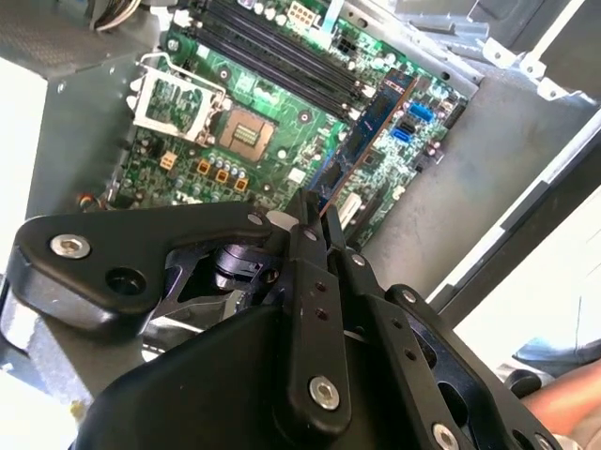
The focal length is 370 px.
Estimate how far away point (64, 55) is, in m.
0.204
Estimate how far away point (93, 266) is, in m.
0.068
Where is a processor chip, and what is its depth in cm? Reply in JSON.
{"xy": [247, 133], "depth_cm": 32.8}
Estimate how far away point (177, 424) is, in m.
0.053
